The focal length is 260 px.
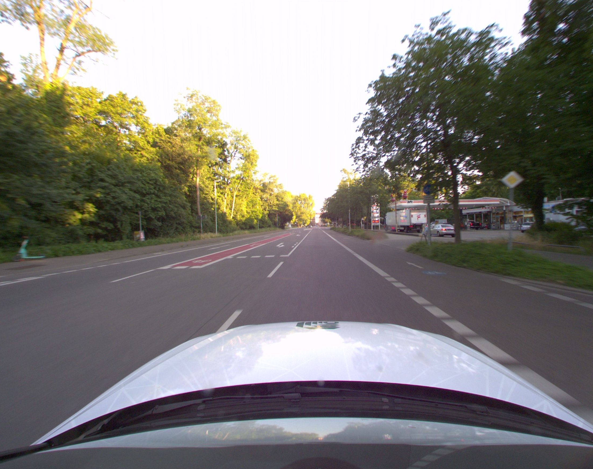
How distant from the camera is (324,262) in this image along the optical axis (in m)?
10.6

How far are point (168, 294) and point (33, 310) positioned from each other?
2.36 meters

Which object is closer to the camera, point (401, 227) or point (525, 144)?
point (525, 144)

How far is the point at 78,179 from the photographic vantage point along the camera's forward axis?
19.8 meters

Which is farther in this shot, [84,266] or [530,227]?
[530,227]

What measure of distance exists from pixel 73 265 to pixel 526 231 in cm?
2607

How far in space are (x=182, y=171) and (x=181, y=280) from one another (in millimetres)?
35796

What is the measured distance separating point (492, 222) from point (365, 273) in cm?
5062

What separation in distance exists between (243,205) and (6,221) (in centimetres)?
4498

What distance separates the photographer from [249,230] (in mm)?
58293

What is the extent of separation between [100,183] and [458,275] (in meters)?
23.3

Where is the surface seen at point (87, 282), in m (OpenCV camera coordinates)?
(-6.30, 1.40, 8.38)

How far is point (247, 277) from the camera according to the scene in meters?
7.98

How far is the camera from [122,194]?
21106 mm

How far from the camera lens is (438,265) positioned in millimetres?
9206

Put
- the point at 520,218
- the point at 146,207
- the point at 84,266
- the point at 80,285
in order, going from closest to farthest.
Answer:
1. the point at 80,285
2. the point at 84,266
3. the point at 146,207
4. the point at 520,218

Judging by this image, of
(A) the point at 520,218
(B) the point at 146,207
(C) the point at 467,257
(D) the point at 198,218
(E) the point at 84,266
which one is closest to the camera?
(C) the point at 467,257

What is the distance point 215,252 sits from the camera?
1617 cm

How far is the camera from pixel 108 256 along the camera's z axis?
646 inches

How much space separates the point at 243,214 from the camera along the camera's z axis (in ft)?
190

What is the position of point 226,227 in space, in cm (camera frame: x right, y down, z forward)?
(-1188, -127, 4544)

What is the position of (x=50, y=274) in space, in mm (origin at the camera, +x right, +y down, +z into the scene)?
(-9242, 1463, 10534)

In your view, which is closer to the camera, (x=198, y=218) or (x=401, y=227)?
(x=198, y=218)
